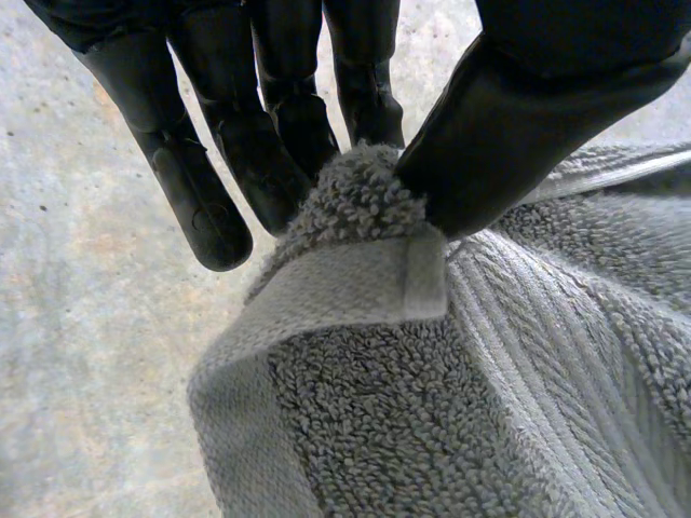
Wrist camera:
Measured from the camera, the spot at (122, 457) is 48.1 centimeters away.
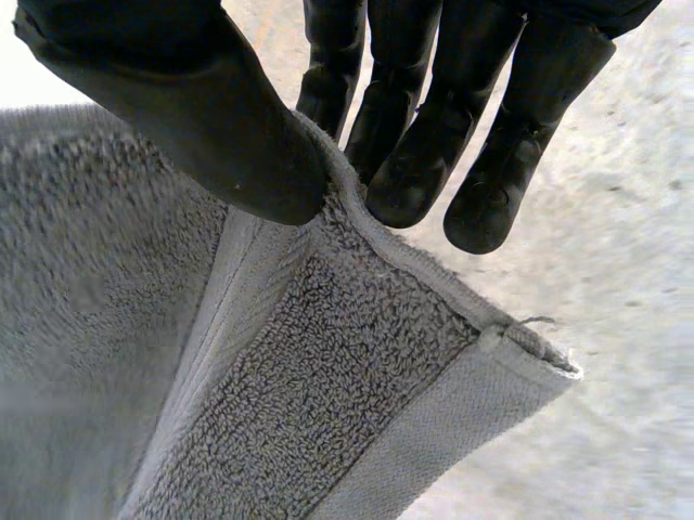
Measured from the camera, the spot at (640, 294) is 51.8 centimeters away.
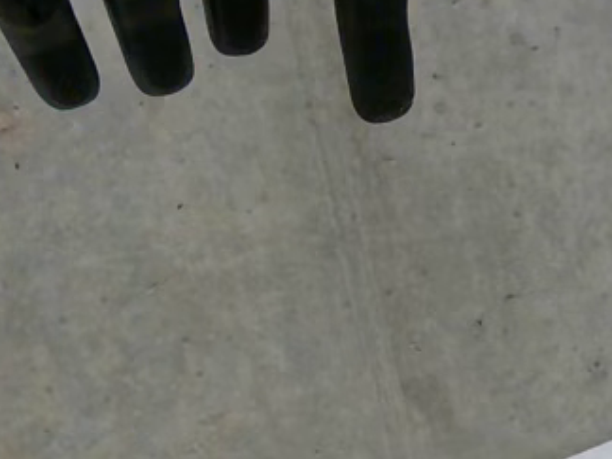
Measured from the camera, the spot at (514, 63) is 69.4 centimeters away.
